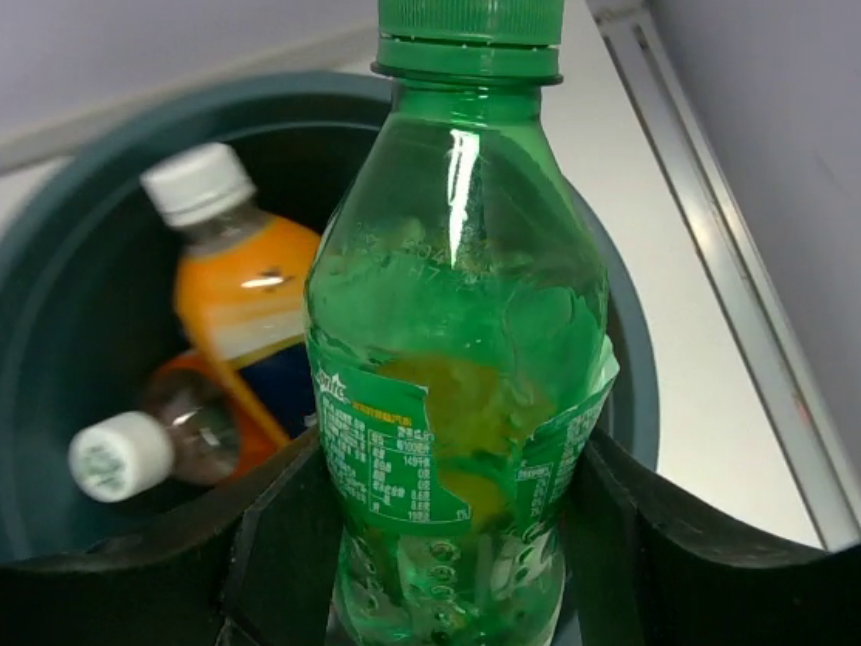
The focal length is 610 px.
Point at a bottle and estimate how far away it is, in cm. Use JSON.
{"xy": [459, 345], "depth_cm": 9.5}
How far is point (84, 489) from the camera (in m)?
0.228
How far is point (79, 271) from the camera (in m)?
0.212
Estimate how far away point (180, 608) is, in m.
0.063
